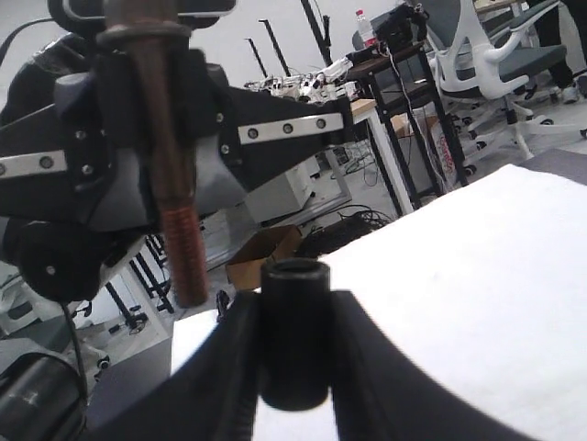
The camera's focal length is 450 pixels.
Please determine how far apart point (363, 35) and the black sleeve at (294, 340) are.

216.7 cm.

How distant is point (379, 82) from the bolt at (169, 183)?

200.7 cm.

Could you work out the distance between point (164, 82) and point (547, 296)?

45.2 cm.

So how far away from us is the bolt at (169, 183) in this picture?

10.4 cm.

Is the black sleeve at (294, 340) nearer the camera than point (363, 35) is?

Yep.

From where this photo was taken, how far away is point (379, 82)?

200.0 cm.

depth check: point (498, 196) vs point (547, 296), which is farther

Point (498, 196).

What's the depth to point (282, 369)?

10.5 cm.

